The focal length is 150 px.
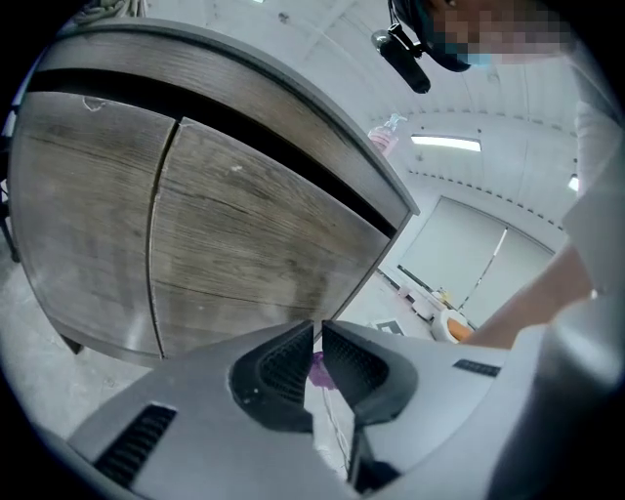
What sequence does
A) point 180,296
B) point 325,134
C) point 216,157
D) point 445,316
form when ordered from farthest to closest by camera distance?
point 445,316, point 180,296, point 325,134, point 216,157

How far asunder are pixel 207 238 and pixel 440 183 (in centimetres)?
457.0

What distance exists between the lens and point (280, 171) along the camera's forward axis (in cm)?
14.8

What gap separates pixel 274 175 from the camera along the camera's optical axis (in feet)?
0.486

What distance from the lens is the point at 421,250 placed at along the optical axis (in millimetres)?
3056

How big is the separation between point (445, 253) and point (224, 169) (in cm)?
393.2

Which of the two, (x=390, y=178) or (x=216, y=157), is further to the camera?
(x=390, y=178)

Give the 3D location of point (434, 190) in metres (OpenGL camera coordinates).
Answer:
(3.028, 1.460, -2.988)

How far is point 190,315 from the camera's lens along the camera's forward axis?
7.31 inches

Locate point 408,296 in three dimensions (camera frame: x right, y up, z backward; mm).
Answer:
(2021, -1031, -2767)

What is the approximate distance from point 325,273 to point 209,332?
0.806 feet

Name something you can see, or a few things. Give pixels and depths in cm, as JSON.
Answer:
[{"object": "spray bottle", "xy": [387, 132], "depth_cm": 26.2}, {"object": "wood-grain cabinet doors", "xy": [214, 233], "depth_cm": 15.0}]

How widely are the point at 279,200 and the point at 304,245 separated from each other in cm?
7.3

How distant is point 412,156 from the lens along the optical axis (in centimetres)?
280.6

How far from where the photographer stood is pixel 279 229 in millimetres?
182

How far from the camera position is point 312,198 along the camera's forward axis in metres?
0.180

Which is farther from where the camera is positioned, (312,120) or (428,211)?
(428,211)

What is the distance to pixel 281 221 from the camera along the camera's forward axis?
7.00 inches
